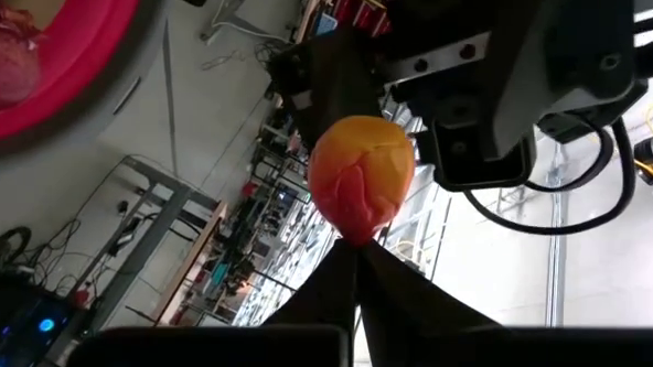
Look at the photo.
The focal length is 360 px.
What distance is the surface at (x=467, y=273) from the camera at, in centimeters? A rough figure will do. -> 332 cm
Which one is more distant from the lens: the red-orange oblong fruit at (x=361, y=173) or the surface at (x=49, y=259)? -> the surface at (x=49, y=259)
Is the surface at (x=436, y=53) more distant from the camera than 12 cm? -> yes
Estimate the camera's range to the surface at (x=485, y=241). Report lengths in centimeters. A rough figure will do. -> 335 cm
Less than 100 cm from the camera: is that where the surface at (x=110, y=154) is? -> no
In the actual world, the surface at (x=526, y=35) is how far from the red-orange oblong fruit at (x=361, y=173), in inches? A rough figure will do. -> 3 in
